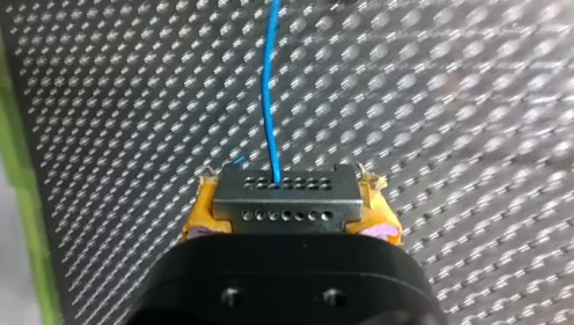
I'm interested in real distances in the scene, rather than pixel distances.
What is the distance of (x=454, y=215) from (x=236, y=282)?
0.848ft

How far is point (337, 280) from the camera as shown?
7.6cm

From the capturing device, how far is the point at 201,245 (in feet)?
0.279

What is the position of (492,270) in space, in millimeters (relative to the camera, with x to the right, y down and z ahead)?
(151, 76, 299)

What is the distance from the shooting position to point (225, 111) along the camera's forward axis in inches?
13.65

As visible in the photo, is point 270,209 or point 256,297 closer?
point 256,297

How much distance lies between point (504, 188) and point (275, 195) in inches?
8.73

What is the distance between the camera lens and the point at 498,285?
0.300 meters

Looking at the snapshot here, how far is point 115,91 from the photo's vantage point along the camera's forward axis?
0.388m

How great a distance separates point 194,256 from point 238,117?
0.880 feet

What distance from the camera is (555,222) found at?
0.272 m

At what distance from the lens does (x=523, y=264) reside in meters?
0.289

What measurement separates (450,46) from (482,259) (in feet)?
0.507

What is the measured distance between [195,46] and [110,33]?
91 millimetres

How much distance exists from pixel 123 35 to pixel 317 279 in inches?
13.89

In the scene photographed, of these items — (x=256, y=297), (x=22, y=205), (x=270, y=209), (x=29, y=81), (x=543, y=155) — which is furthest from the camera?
(x=22, y=205)

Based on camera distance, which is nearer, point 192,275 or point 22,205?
point 192,275

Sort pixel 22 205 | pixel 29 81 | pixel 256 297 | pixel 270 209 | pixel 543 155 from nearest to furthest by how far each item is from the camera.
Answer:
pixel 256 297
pixel 270 209
pixel 543 155
pixel 29 81
pixel 22 205

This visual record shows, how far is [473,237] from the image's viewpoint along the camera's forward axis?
297 mm

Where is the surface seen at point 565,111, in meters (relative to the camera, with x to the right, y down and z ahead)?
(0.172, -0.034, 0.250)

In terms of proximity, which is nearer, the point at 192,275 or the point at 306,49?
the point at 192,275

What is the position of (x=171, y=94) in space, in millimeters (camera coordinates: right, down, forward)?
(-103, -65, 363)

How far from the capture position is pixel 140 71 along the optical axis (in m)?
0.370
